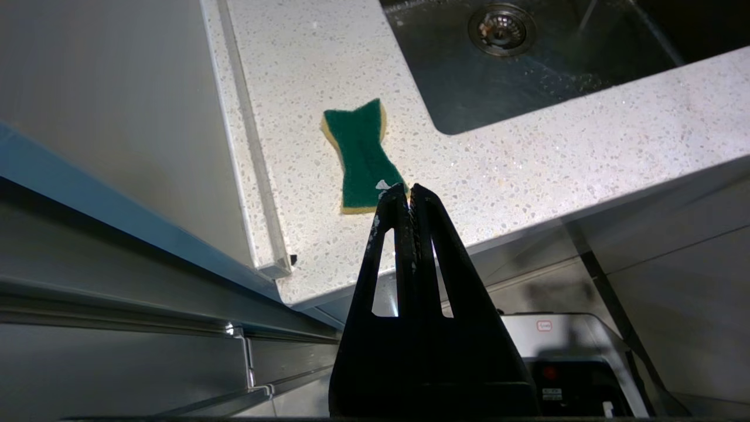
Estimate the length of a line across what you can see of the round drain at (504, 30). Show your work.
Actual span ≈ 11.6 cm
Edge pixels: (469, 30), (535, 30)
Span in pixels = 535 − 469 = 66 px
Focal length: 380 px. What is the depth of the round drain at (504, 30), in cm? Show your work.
Distance = focal length × actual span / span in pixels = 380 × 11.6 / 66 = 66.8 cm
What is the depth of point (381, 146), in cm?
33.7
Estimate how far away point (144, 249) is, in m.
0.191
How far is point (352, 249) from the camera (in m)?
0.309
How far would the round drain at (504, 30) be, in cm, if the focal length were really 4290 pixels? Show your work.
Distance = focal length × actual span / span in pixels = 4290 × 11.6 / 66 = 754.0 cm
